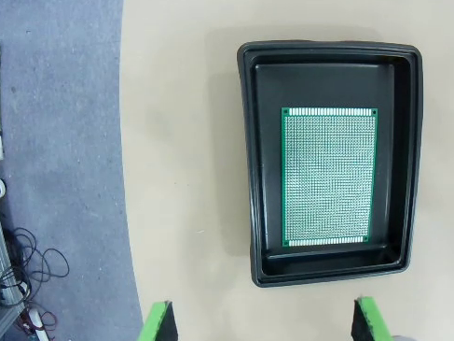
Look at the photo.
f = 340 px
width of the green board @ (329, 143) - 7.8 centimetres
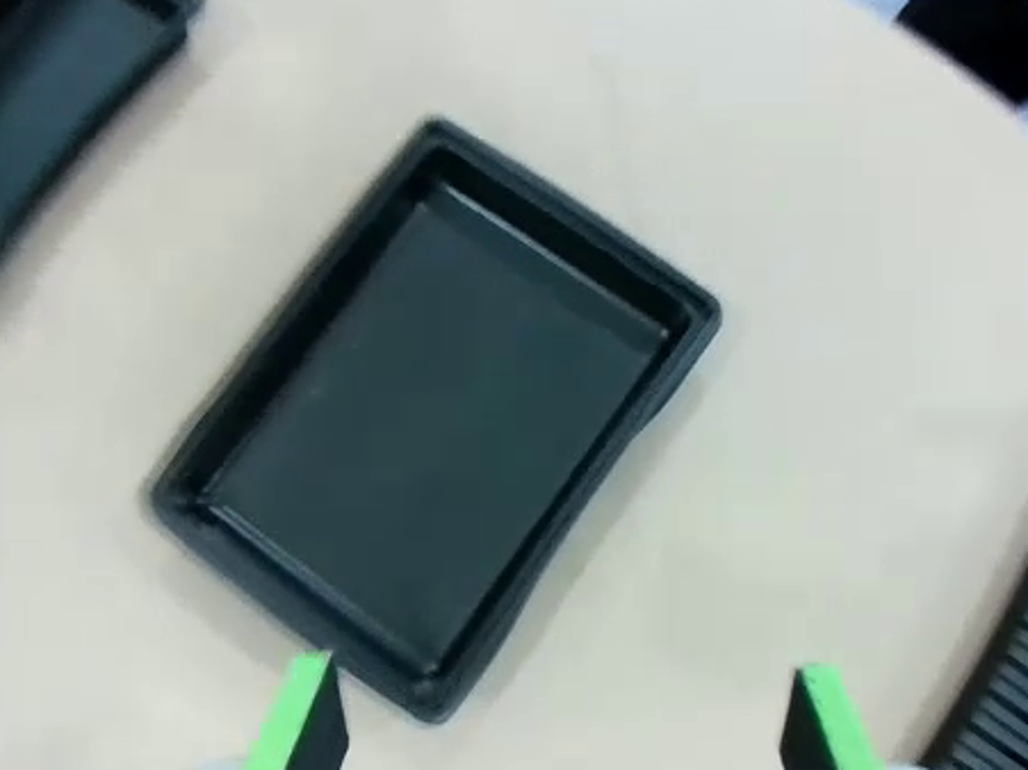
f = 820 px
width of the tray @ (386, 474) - 13.2 centimetres
